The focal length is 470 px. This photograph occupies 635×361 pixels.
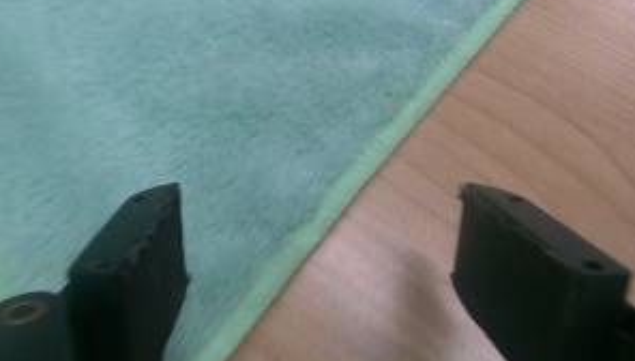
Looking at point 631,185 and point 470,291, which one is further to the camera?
point 631,185

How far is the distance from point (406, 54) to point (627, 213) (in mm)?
78

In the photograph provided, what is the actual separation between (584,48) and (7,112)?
185 mm

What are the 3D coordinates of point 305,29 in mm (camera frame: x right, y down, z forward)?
(-4, -50, 156)

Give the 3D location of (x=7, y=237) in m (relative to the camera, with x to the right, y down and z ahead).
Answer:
(-0.085, 0.016, 0.121)

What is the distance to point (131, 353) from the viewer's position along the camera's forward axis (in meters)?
0.07

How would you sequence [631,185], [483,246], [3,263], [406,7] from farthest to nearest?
1. [406,7]
2. [631,185]
3. [3,263]
4. [483,246]

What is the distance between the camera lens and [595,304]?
0.07 metres

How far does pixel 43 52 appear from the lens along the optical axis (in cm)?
14.7

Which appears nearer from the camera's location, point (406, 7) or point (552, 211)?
point (552, 211)

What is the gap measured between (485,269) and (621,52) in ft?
0.37

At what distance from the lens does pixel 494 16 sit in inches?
6.40

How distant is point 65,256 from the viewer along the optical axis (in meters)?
0.12

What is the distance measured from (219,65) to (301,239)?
0.06 meters

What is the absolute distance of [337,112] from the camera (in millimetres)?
143

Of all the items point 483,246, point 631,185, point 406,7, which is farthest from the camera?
point 406,7

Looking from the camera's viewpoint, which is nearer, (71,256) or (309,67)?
(71,256)

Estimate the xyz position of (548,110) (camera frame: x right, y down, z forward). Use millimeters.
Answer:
(70, -21, 148)

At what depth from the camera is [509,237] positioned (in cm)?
8.1

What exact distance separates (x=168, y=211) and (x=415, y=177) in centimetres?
7.6

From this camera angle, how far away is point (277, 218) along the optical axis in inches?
5.05

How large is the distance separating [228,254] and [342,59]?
0.07m

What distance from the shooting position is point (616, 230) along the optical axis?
0.13 m
